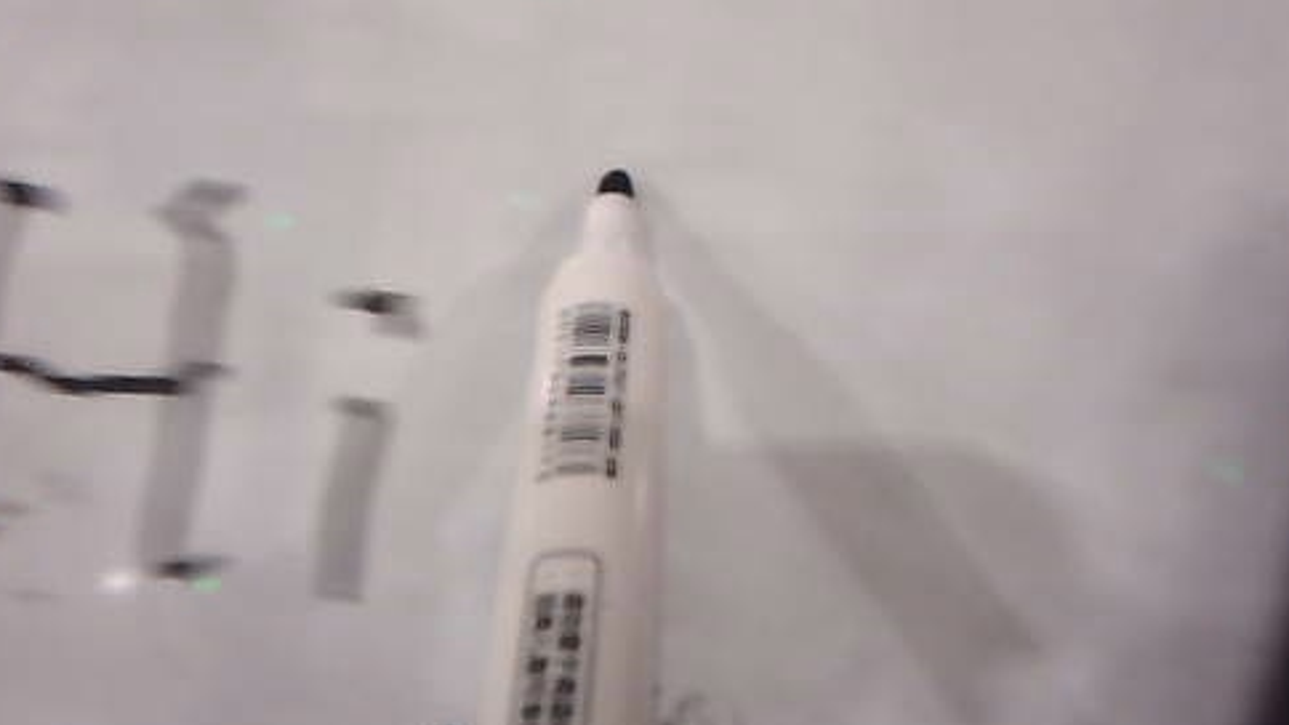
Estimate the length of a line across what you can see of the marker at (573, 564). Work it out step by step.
Physical span ≈ 1.4 cm
Edge pixels: (501, 561), (658, 569)
Span in the image = √((658 − 501)² + (569 − 561)²) = 157 px
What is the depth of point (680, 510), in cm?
17.5
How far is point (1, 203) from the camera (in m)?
0.192
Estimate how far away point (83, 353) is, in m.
0.195
